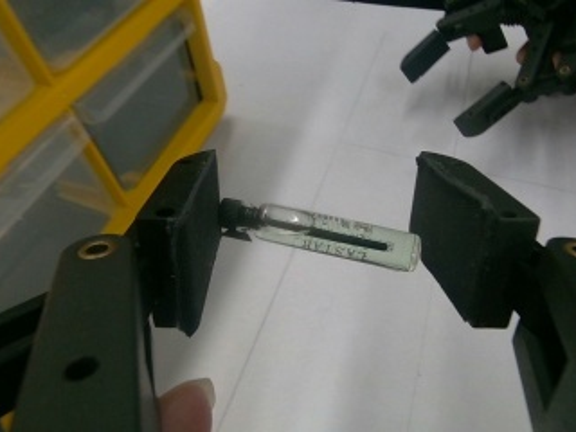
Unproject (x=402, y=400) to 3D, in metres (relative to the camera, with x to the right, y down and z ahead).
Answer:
(0.061, 0.098, 0.206)

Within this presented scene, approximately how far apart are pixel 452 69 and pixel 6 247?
0.395m

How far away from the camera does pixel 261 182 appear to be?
305mm

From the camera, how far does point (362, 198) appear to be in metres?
0.291

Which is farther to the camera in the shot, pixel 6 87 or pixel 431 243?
pixel 6 87

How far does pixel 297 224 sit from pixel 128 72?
0.632 feet

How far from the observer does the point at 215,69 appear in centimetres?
31.8

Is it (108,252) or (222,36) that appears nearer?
(108,252)

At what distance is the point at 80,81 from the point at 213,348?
0.163 metres

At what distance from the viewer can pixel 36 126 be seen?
0.614ft

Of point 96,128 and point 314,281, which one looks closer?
point 96,128

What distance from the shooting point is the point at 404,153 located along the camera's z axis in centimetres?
31.7

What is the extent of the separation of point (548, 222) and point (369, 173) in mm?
129

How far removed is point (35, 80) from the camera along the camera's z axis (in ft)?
0.610

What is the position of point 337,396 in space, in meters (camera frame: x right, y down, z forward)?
(0.027, 0.097, 0.209)

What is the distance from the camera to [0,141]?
17.3 centimetres

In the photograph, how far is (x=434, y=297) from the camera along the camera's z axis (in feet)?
0.789

